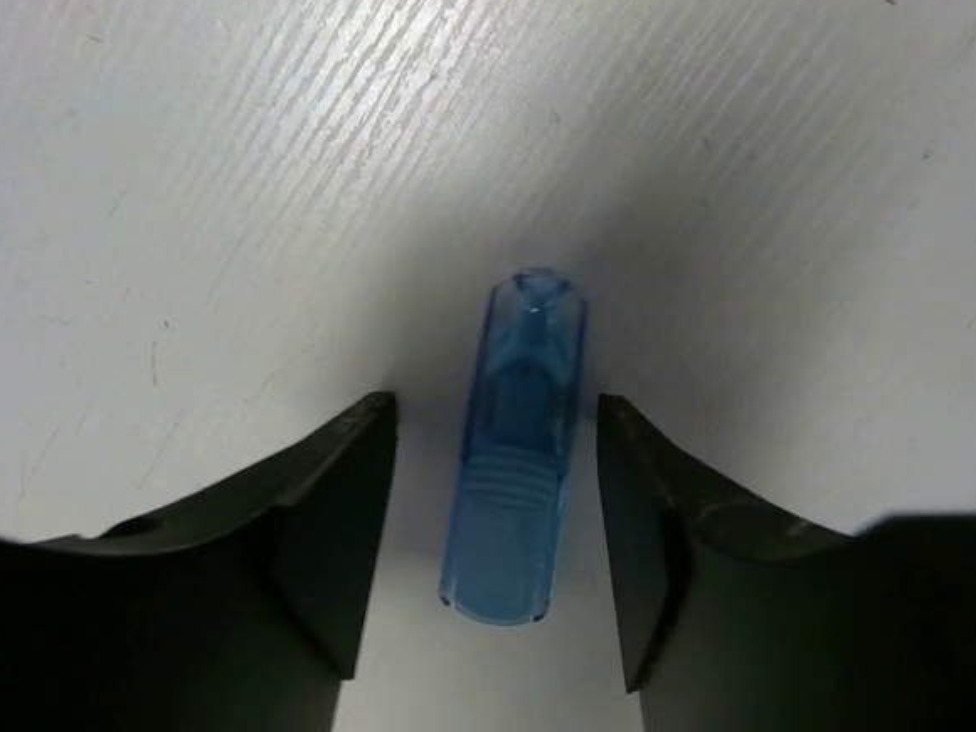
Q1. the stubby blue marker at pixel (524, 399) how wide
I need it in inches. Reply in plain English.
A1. Looks like 0.9 inches.

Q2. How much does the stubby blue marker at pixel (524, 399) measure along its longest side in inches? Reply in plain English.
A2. I'd guess 3.1 inches.

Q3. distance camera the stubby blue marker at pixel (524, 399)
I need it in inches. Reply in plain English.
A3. Somewhere near 5.4 inches.

